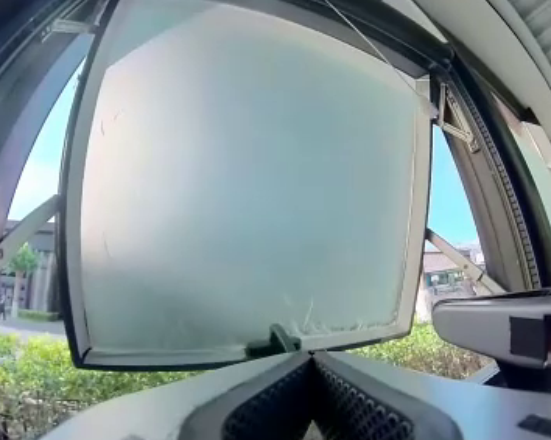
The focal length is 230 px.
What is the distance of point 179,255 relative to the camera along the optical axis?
1.409 ft

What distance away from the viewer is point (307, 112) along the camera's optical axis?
19.68 inches

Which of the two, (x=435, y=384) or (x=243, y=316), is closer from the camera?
(x=435, y=384)

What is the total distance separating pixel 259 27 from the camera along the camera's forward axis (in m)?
0.467

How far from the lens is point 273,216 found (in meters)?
0.481

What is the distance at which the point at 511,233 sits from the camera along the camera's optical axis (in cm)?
34.1

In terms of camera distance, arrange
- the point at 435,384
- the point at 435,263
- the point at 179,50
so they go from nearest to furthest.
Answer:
the point at 435,384 → the point at 179,50 → the point at 435,263

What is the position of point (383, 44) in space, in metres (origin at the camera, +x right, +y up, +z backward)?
(0.266, 0.467, -0.500)

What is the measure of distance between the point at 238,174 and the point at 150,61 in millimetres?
299

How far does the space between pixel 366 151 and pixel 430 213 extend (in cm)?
24.2

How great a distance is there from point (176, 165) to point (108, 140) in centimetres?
14.1

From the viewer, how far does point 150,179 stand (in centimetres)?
41.5

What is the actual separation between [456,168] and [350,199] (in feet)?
0.991

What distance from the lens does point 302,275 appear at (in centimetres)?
50.1

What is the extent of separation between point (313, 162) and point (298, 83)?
0.612 feet

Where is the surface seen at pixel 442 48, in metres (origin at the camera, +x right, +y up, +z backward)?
(0.446, 0.493, -0.483)

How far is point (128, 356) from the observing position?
381 millimetres

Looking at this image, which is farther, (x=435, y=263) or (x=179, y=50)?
(x=435, y=263)

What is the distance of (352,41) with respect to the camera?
509 mm

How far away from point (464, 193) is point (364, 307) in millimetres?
387

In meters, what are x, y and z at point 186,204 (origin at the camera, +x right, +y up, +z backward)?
(-0.167, 0.030, -0.433)

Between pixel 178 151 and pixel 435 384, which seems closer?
pixel 435 384

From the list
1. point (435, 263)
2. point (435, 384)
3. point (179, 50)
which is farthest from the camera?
point (435, 263)
